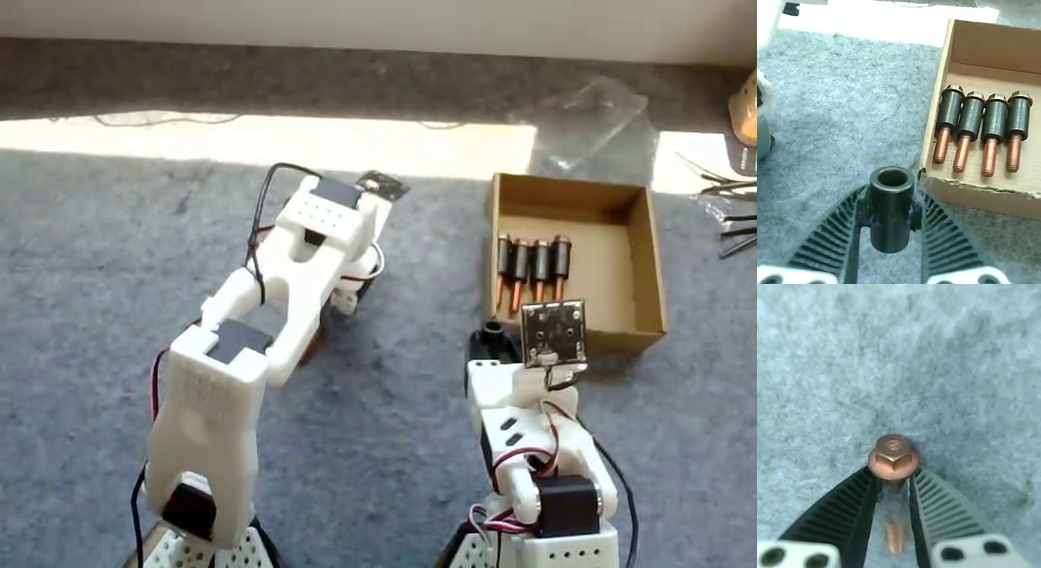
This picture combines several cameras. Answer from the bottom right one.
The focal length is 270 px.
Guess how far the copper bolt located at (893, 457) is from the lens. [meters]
Approx. 0.101 m.
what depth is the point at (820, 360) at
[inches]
Approx. 3.6 in.
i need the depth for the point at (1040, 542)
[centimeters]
Approx. 13.8 cm.
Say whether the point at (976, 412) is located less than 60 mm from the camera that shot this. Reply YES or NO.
NO.
